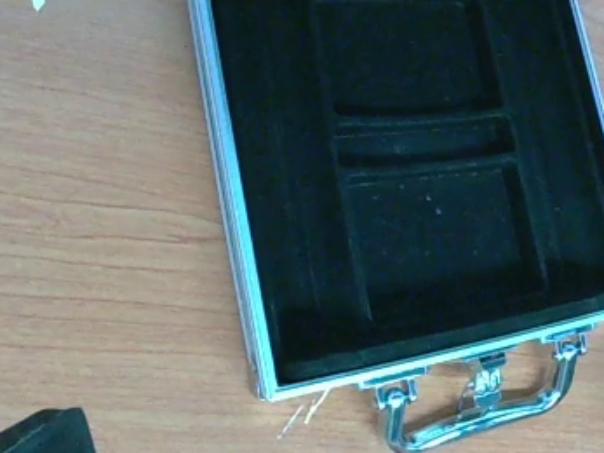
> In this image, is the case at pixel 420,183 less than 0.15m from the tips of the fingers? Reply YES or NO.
NO.
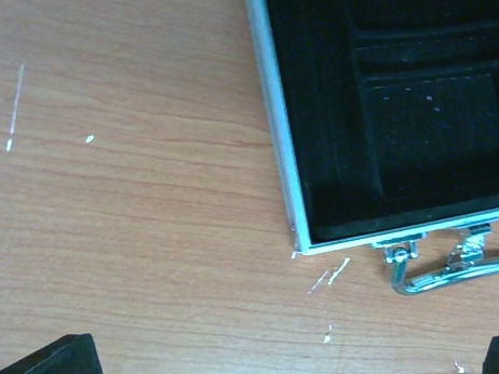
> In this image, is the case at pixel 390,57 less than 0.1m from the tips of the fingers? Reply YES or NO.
NO.
